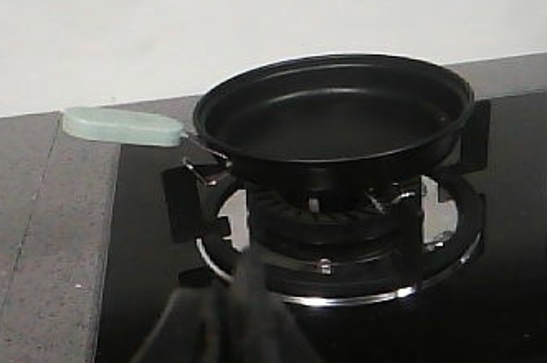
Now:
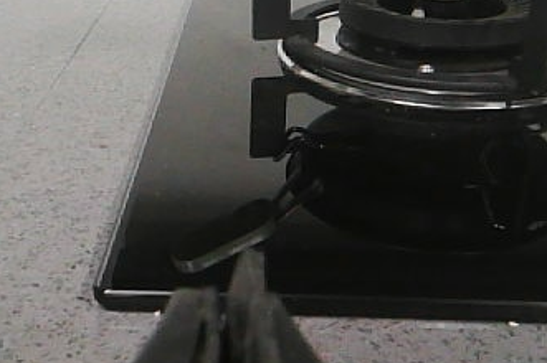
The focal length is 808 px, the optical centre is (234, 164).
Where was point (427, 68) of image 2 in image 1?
[326, 264]
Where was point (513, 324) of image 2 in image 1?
out of view
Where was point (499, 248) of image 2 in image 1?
out of view
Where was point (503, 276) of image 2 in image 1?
out of view
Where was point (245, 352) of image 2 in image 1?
on the gripper
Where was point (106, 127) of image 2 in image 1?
out of view
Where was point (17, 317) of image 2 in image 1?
out of view
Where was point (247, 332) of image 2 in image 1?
on the gripper
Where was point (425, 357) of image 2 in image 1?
out of view
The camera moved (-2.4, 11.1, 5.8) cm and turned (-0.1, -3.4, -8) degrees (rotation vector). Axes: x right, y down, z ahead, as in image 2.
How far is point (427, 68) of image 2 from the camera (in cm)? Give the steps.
In image 1: (326, 264)
Lens distortion: small
Corrected for the turn = (326, 264) rotated by (0.1, 3.4, 8) degrees = (360, 279)
Parallax in y = 279 - 68 = 211 px
Pixels from centre = 279 - 164 = 115 px
Depth = (focal length * move down - pixels from centre * move ahead) / parallax = (808 * 11.1 - 115 * 5.8) / 211 = (8968.8 - 667) / 211 = 8301.8 / 211 = 39.3 cm
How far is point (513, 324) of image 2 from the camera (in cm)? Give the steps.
In image 1: out of view, so can't triangulate
Depth by eye: about 24.4 cm
